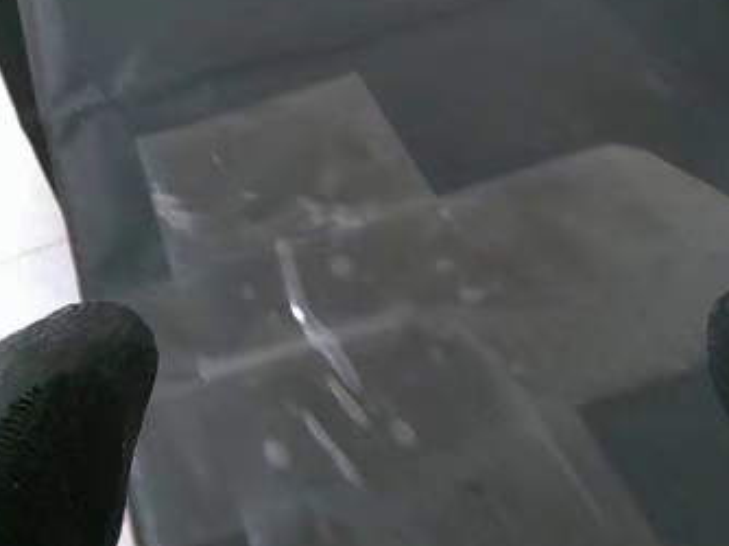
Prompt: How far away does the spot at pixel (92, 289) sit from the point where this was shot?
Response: 7.9 in

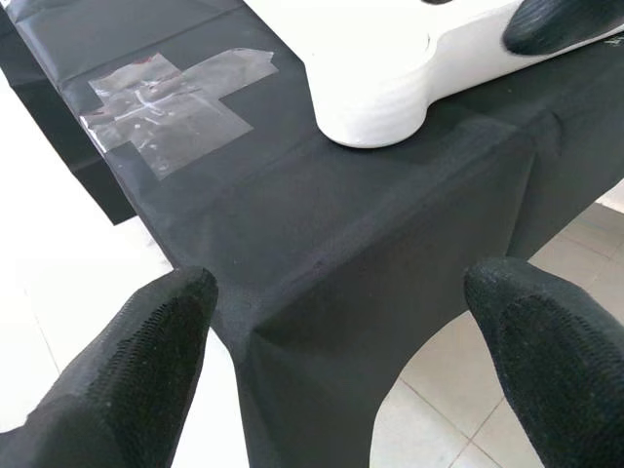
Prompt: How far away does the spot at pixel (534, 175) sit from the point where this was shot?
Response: 9.5 in

